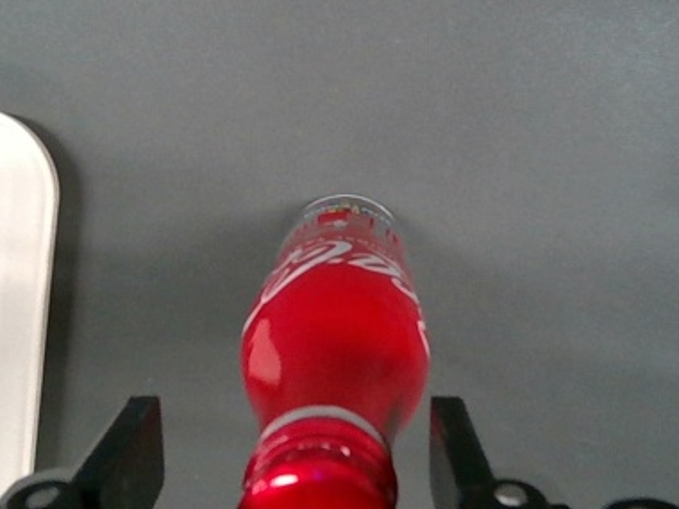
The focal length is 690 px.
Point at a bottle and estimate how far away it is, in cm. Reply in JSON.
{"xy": [336, 361], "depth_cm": 15.6}
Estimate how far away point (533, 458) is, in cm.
31.3
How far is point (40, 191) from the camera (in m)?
0.294
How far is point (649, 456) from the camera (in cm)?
31.1
